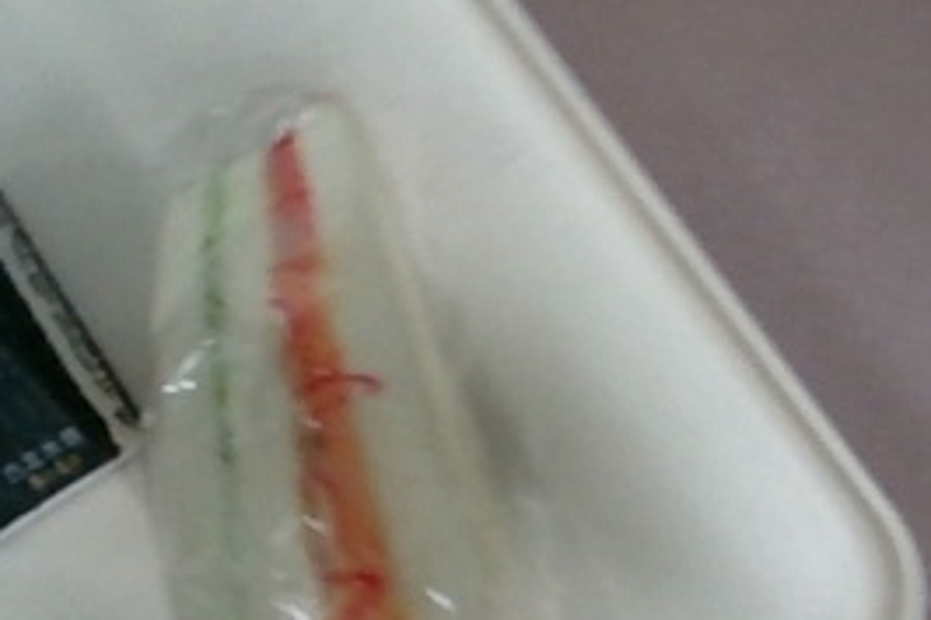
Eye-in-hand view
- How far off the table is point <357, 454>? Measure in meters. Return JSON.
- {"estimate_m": 0.071}
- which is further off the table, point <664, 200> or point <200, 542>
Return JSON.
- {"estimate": "point <200, 542>"}
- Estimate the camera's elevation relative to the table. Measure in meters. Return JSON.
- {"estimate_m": 0.308}
